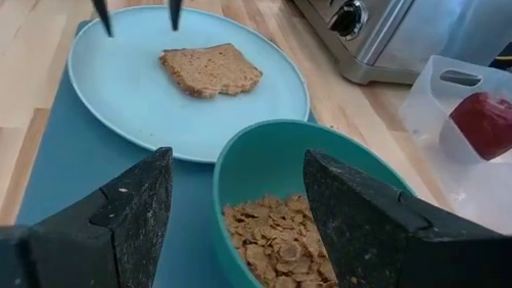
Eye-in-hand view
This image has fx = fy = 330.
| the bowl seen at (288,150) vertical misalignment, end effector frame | 7.1 cm down. |
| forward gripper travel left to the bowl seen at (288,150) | 14.3 cm. |
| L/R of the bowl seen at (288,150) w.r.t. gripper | Right. |
